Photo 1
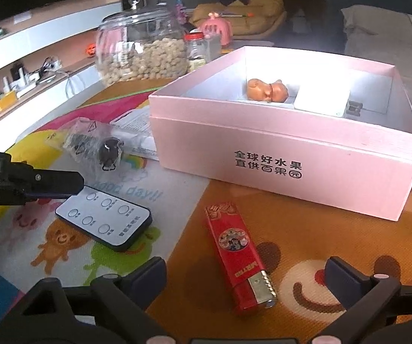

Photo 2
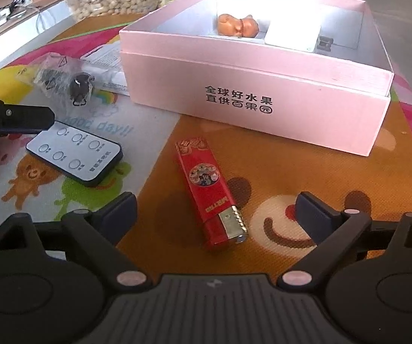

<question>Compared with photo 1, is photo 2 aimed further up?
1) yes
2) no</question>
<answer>2</answer>
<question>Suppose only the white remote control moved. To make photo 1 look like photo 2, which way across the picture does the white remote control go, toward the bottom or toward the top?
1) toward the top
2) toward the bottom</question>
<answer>1</answer>
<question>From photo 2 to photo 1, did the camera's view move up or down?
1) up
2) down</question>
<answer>1</answer>
